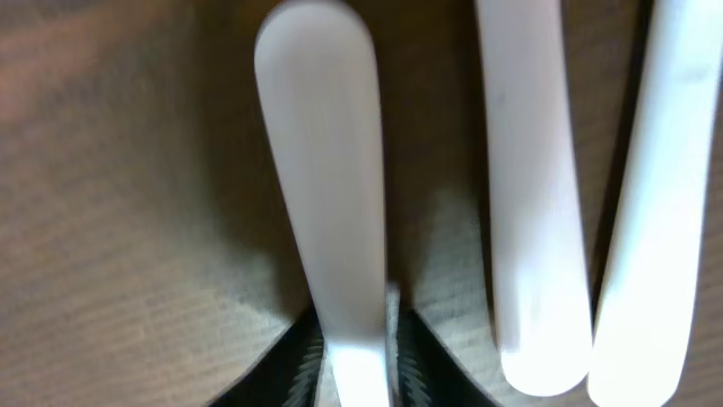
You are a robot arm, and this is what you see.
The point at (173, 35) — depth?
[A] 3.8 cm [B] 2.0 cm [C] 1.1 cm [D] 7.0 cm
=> [D]
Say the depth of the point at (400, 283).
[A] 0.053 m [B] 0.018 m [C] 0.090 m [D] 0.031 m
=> [C]
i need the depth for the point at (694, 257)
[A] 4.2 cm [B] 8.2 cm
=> [B]
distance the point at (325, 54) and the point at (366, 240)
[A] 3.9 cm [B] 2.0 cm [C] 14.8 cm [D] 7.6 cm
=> [A]
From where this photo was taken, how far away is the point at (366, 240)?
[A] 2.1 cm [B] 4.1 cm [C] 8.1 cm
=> [C]
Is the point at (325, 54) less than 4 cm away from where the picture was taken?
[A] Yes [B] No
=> [B]
